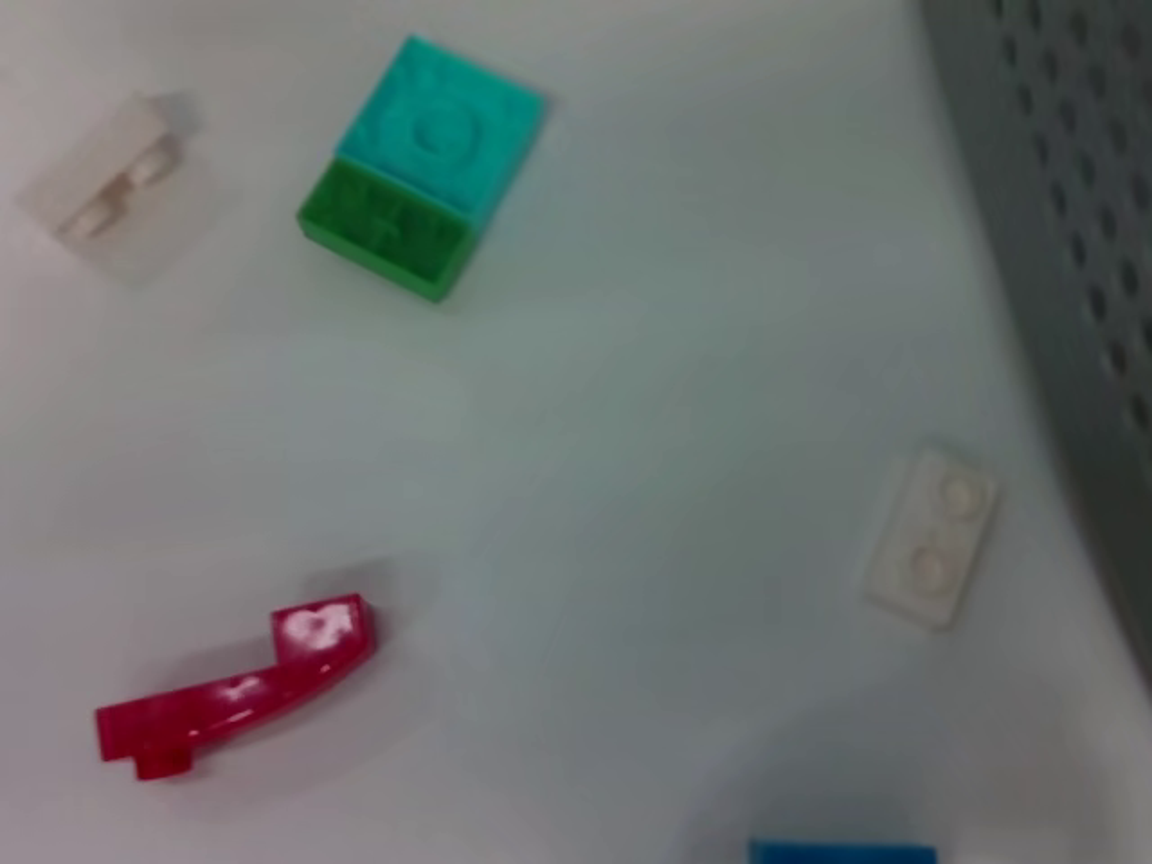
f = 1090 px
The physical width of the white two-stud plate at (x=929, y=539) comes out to 1.8 cm.
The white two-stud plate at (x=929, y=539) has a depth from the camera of 21.3 cm.
